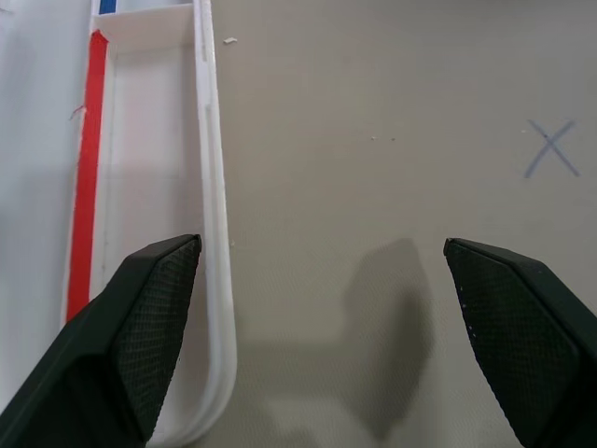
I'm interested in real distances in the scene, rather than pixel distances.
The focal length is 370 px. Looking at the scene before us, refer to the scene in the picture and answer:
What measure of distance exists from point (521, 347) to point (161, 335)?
0.231 feet

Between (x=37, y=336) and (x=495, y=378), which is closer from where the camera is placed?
(x=495, y=378)

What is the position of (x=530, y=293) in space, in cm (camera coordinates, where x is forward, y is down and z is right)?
(6.8, 1.3, 4.3)

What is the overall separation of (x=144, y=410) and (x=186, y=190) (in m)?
0.071

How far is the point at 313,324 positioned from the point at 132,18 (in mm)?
121

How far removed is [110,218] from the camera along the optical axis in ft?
0.380

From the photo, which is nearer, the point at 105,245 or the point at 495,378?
the point at 495,378

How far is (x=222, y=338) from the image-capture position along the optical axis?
0.299 ft

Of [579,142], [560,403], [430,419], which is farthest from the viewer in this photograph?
[579,142]

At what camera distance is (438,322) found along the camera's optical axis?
0.105 metres

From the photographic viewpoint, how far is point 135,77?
0.443 feet

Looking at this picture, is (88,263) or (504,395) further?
(88,263)

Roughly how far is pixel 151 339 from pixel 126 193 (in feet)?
0.217

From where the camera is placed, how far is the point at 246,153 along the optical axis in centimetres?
12.4

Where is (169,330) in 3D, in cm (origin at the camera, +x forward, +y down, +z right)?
(7.8, 2.2, -2.7)

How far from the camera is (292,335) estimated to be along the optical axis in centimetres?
10.4

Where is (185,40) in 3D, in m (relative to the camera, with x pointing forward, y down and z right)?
(0.137, -0.070, -0.042)

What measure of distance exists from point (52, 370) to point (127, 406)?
0.044 feet

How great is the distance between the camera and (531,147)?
12.6cm

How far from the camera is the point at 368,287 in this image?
4.30 inches

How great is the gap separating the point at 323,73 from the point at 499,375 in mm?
111

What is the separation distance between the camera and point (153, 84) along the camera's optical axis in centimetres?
13.4

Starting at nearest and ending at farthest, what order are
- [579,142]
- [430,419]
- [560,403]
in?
[560,403], [430,419], [579,142]
